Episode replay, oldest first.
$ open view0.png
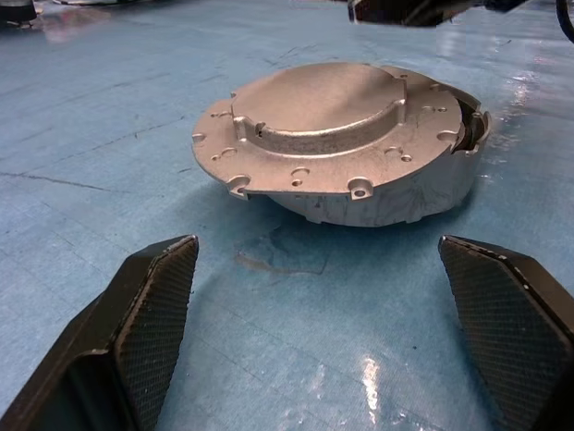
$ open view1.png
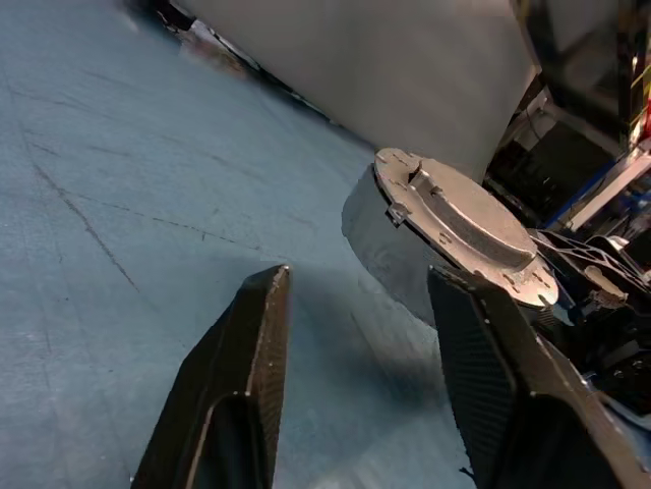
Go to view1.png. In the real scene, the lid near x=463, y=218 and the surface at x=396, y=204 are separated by 29 millimeters, point to point.
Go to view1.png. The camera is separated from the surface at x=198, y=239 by 182 millimeters.
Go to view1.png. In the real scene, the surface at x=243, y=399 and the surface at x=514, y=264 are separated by 142 millimeters, point to point.
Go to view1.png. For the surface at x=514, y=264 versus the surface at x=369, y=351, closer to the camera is the surface at x=514, y=264.
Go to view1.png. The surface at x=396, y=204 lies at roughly 153 millimeters from the camera.
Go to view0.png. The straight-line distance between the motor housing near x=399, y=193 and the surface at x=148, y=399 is 85 millimeters.
